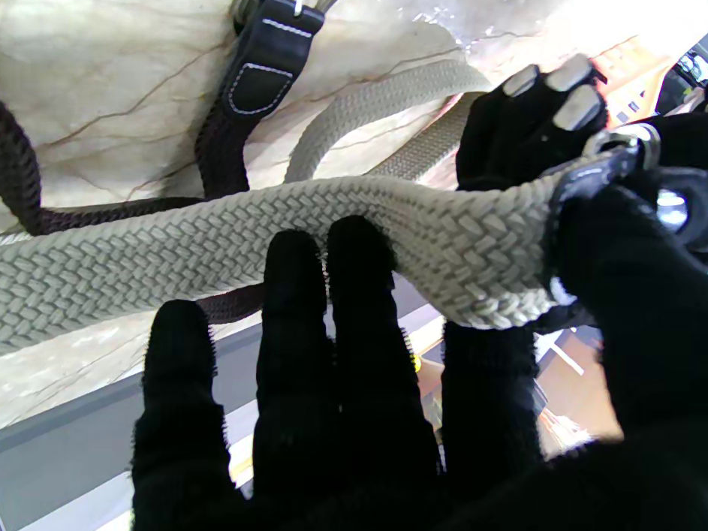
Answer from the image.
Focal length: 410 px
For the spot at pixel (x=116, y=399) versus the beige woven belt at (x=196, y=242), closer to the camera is the beige woven belt at (x=196, y=242).
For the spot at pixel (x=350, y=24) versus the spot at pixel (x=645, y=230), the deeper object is the spot at pixel (x=350, y=24).
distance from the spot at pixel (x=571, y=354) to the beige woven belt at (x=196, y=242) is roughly 85 centimeters
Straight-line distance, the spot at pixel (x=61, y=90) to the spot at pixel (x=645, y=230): 19 centimeters.
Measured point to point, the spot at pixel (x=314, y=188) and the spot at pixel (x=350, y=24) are 13 centimeters apart.
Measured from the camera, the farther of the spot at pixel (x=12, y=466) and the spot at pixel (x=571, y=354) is the spot at pixel (x=571, y=354).
